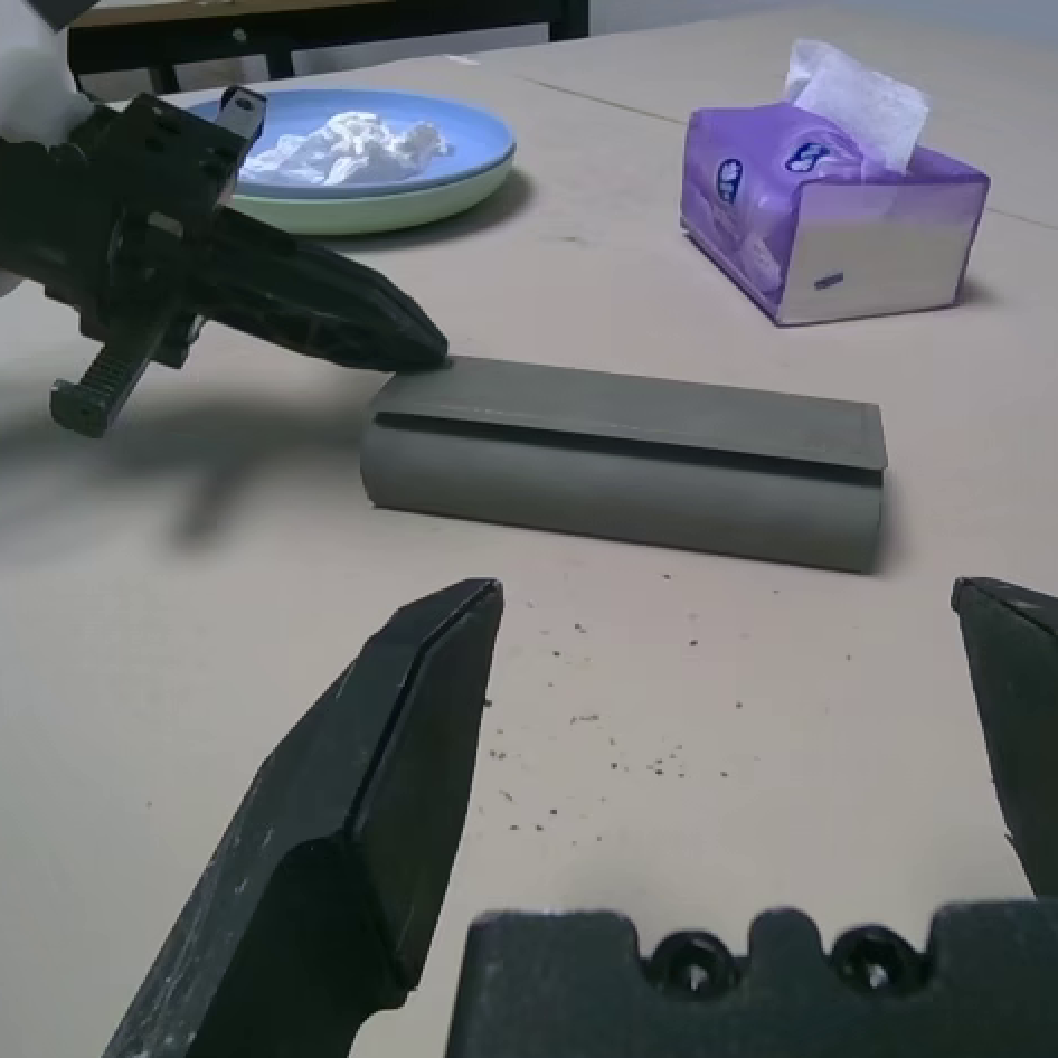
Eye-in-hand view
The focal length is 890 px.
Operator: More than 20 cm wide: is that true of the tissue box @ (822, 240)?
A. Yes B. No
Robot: B.
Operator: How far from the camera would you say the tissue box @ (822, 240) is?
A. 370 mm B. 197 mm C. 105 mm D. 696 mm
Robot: A.
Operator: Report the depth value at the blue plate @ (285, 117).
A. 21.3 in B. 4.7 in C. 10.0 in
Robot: A.
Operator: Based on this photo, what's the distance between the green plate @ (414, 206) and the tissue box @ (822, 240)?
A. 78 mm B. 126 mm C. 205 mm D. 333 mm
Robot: C.
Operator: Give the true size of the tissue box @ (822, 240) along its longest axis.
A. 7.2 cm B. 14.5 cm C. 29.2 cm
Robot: B.
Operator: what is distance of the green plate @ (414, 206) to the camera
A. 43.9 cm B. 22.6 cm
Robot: A.
